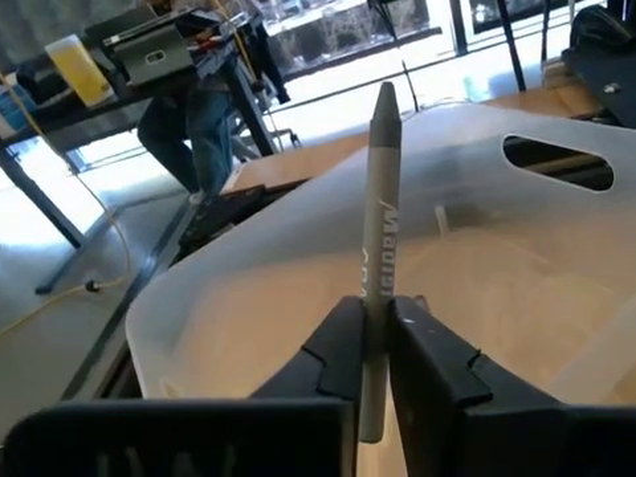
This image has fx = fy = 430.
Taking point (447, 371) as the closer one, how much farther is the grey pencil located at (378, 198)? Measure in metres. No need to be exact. ~0.03 m
